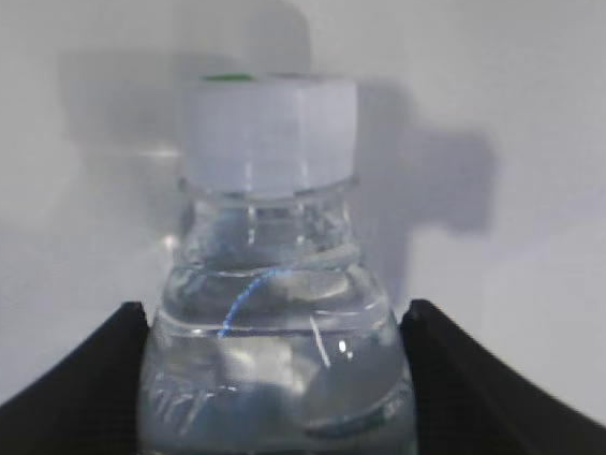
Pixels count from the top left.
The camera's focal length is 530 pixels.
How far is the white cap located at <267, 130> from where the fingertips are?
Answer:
4.2cm
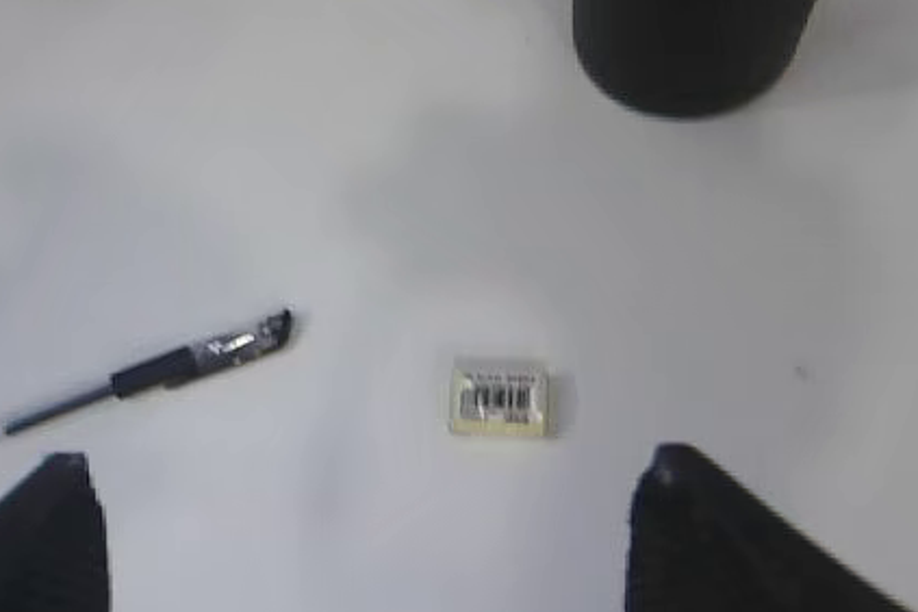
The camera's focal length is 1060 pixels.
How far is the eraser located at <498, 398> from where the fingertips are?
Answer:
23.7cm
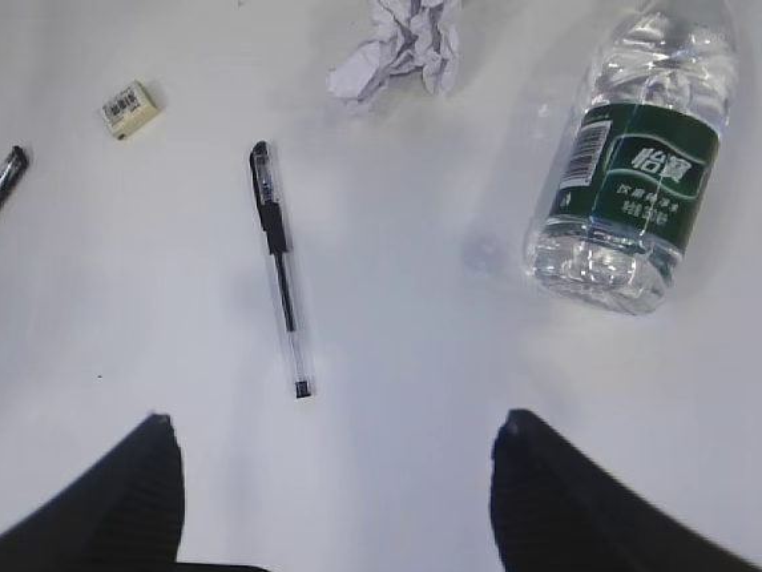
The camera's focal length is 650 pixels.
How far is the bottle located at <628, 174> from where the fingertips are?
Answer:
21.6cm
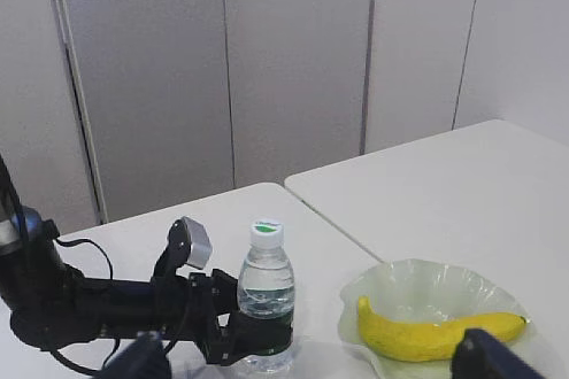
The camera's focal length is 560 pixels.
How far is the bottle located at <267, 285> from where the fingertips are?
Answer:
44.8cm
